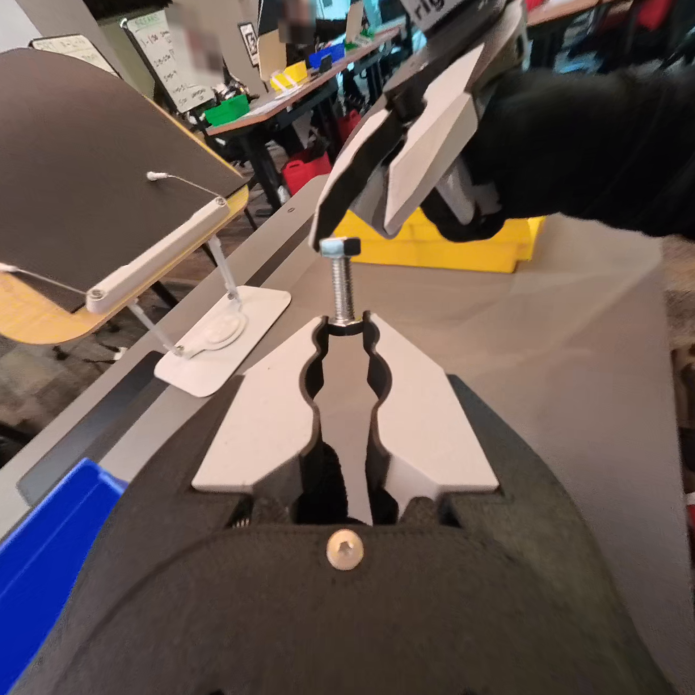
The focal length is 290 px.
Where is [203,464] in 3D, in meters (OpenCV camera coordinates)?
(-0.033, 0.027, 0.067)

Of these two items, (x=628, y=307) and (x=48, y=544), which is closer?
(x=48, y=544)

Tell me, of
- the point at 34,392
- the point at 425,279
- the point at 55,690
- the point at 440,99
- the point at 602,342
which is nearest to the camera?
the point at 55,690

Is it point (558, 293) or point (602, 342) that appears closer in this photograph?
point (602, 342)

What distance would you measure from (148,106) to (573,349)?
0.628 meters

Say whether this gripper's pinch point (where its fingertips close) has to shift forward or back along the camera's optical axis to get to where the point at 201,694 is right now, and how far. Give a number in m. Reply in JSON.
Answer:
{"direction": "back", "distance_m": 0.115}

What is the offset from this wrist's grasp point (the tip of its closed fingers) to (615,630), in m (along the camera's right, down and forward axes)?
(0.040, 0.058, -0.108)

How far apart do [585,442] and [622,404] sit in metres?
0.051

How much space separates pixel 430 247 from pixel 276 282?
0.296m

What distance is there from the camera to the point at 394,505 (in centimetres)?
25.8

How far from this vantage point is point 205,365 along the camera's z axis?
18.04 inches

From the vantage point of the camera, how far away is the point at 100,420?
0.453 meters

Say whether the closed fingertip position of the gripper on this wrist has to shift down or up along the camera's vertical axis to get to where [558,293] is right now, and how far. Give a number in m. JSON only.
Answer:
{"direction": "up", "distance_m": 0.050}

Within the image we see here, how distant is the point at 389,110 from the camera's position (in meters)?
0.184

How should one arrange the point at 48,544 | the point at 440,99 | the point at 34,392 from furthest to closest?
the point at 34,392 > the point at 48,544 > the point at 440,99

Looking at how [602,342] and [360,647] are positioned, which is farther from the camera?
[602,342]

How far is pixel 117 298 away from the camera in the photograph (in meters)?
0.323

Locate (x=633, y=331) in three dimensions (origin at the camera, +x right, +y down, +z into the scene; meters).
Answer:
(0.290, -0.016, 0.296)

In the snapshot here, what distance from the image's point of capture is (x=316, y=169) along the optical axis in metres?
2.589

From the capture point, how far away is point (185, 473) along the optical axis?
0.065 m

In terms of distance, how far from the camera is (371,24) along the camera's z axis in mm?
4350

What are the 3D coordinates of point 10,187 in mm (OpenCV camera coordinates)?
(-368, -175, 319)

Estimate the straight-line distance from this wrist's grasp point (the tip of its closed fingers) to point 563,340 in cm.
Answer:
28.2

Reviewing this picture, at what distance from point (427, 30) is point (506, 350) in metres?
0.277

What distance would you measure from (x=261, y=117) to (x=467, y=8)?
2324mm

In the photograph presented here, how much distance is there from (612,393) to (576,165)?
200 millimetres

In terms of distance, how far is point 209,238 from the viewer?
1.313 feet
